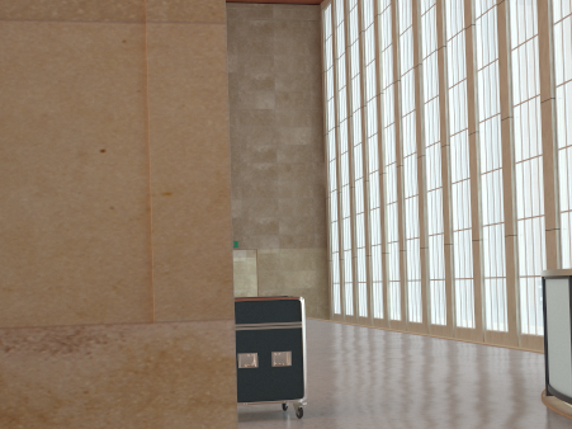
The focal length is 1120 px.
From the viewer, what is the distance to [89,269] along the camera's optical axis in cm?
775

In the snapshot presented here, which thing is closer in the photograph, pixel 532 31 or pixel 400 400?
pixel 400 400

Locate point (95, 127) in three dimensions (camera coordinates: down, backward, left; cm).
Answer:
(-59, -782, 129)

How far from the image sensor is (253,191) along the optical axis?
6240cm

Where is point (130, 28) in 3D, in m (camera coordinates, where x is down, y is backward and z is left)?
(-1.28, -7.91, 1.06)

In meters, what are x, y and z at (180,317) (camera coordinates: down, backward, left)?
(0.71, -7.79, 0.72)

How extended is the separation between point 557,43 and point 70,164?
936 inches

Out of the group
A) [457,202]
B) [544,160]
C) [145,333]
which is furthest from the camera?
[457,202]

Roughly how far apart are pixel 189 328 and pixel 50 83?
1906 millimetres

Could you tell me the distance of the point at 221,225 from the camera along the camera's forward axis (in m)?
7.87

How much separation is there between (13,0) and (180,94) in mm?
1261

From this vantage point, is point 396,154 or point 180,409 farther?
point 396,154

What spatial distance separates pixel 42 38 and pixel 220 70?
3.94ft

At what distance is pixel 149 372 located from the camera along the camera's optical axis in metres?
7.73

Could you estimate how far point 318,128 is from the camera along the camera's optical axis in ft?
207

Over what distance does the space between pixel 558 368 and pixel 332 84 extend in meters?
47.8

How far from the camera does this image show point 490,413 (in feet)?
45.2

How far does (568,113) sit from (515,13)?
5101 mm

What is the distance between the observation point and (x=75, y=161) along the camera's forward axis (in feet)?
25.6

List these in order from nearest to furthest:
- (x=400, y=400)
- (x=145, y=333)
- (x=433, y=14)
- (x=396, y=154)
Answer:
(x=145, y=333) → (x=400, y=400) → (x=433, y=14) → (x=396, y=154)

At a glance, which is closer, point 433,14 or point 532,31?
point 532,31

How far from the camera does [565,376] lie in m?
13.6

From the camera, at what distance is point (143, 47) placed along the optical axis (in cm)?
791
